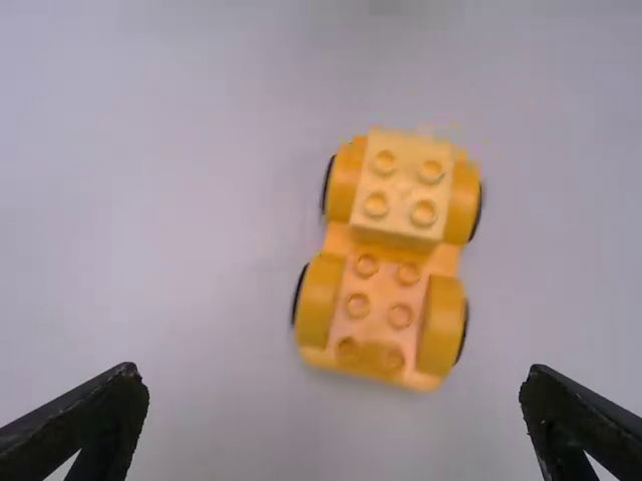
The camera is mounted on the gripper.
Query: Say which is more distant from the camera: the spot at [42, 60] or the spot at [557, 132]. Use a full sentence.
Result: Of the spot at [42, 60] and the spot at [557, 132], the camera is farther from the spot at [42, 60].
Query: Which is the more distant of the spot at [374, 349] and the spot at [323, 185]? Use a full sentence.
Result: Comparing the spot at [323, 185] and the spot at [374, 349], the more distant object is the spot at [323, 185].
Query: Depth check: which is nearer the camera, the spot at [26, 254] or the spot at [30, 417]? Use a full sentence.
Result: Between the spot at [26, 254] and the spot at [30, 417], the one that comes first in depth is the spot at [30, 417].
Query: How far away from the viewer does the spot at [518, 230] sit? Use a full sentence.
Result: Seen from the camera, the spot at [518, 230] lies at a depth of 6.7 inches.
Query: Please compute the straight-line distance between the spot at [323, 185] and the spot at [374, 349]. Use a full sentence.
Result: The distance of the spot at [323, 185] from the spot at [374, 349] is about 3.1 inches.
